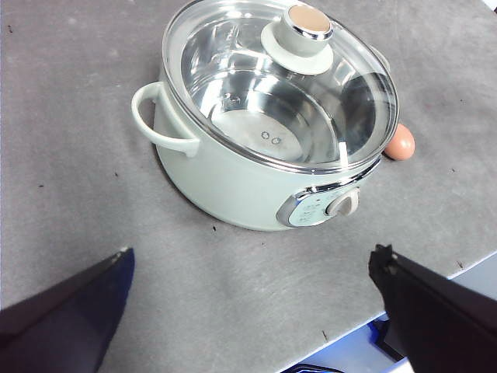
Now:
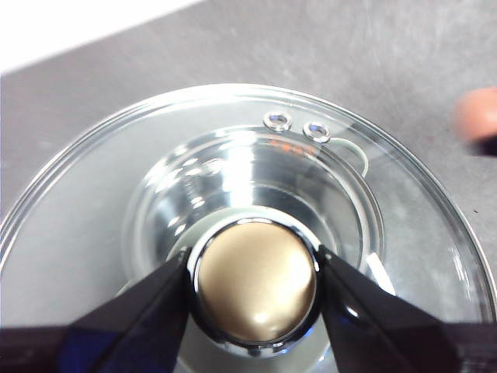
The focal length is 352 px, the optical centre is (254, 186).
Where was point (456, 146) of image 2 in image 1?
[447, 118]
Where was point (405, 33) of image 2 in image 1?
[424, 24]
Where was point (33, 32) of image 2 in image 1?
out of view
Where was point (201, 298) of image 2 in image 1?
moved
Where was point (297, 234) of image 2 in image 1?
moved
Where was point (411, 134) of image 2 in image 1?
[413, 97]
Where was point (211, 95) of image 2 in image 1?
out of view
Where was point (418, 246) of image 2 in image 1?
[401, 178]
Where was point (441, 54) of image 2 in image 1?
[450, 49]
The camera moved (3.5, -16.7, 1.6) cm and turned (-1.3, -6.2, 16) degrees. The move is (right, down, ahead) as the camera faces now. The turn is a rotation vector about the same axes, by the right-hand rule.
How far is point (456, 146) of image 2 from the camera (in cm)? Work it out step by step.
Same point in image 1: (447, 118)
Lens distortion: small
With the camera's turn undone = (447, 118) rotated by (1.3, 6.2, -16) degrees = (471, 45)
Parallax in y = 45 − 146 = -101 px
Pixels from centre = 45 − 186 = -141 px
Depth = (focal length × move down − pixels from centre × move ahead) ÷ parallax = (352 × (-16.7) − (-141) × 1.6) ÷ (-101) = (-5878.4 − (-225.6)) ÷ (-101) = -5652.8 ÷ (-101) = 56.0 cm
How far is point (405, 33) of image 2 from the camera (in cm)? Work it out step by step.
Same point in image 1: (424, 24)
Lens distortion: small
With the camera's turn undone = (424, 24) rotated by (1.3, 6.2, -16) degrees = (418, -44)
Parallax in y = -44 − 33 = -77 px
Pixels from centre = -44 − 186 = -230 px
Depth = (focal length × move down − pixels from centre × move ahead) ÷ parallax = (352 × (-16.7) − (-230) × 1.6) ÷ (-77) = (-5878.4 − (-368)) ÷ (-77) = -5510.4 ÷ (-77) = 71.6 cm
